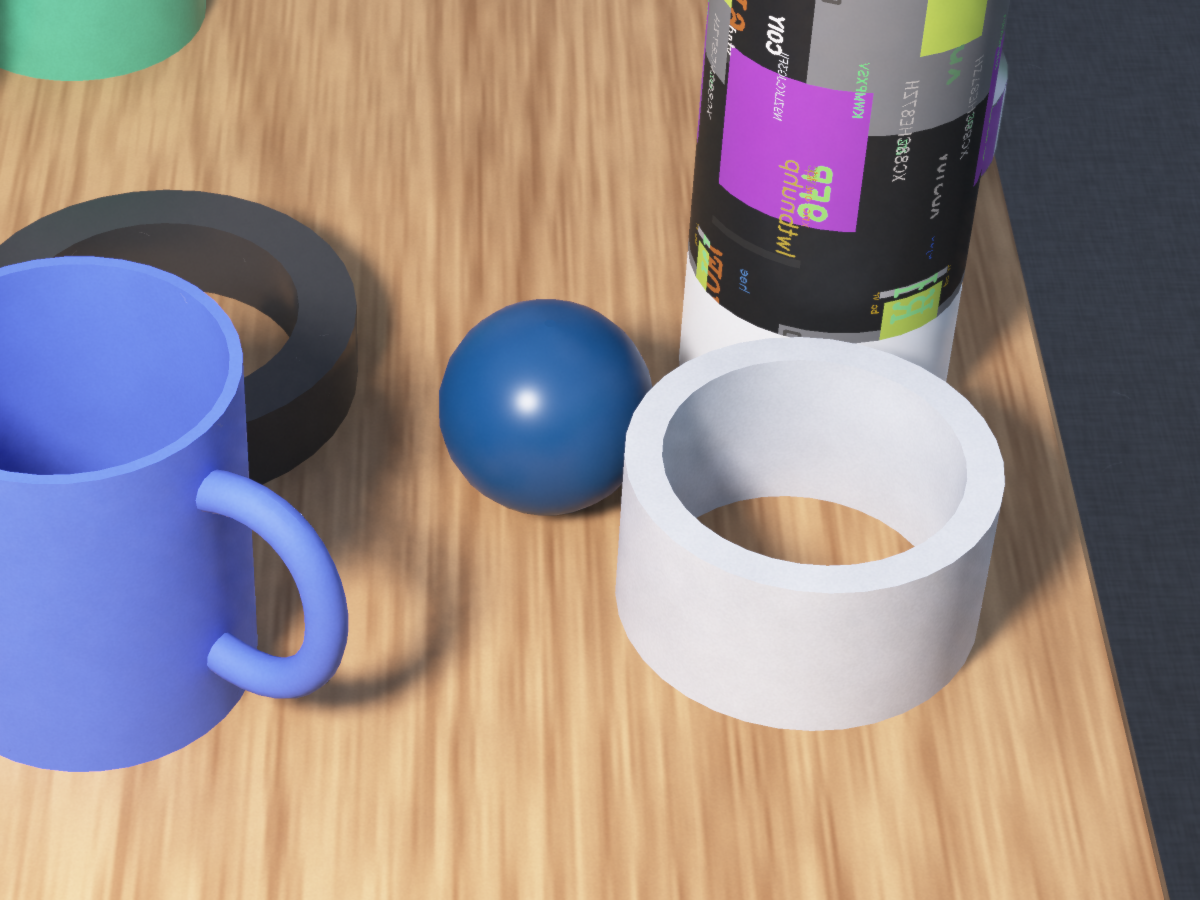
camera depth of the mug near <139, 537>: 634 mm
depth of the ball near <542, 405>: 714 mm
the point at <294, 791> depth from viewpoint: 677 mm
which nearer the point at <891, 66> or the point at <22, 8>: the point at <891, 66>
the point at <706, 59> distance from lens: 728 mm
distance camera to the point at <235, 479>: 637 mm
